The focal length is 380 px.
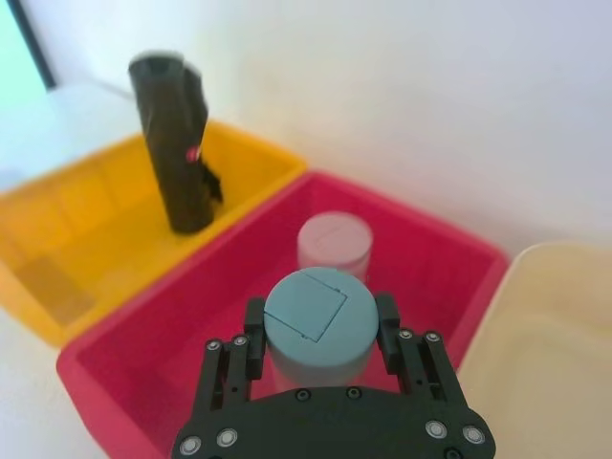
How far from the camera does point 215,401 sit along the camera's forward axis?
129 millimetres

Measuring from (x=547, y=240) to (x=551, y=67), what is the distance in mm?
146

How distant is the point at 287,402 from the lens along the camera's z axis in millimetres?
112

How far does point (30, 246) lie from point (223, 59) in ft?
0.928

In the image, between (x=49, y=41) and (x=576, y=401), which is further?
(x=49, y=41)

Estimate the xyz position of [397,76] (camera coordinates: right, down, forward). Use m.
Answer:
(0.078, -0.134, 0.326)

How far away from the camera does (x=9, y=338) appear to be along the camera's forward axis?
11.34 inches

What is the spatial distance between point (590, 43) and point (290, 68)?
0.835 ft

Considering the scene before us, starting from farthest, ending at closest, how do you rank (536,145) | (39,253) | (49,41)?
1. (49,41)
2. (39,253)
3. (536,145)

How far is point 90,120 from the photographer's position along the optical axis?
21.64 inches

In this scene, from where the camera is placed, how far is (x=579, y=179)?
286 millimetres

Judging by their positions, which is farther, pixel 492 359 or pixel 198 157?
pixel 198 157

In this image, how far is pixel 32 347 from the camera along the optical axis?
282 millimetres

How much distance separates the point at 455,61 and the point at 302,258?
0.645 feet

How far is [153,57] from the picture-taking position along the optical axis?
281 mm

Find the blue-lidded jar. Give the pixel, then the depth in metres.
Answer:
[316,323], 0.157 metres

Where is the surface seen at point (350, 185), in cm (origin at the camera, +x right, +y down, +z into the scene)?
(3.7, -3.8, 32.5)

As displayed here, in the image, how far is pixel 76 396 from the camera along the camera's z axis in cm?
18.9
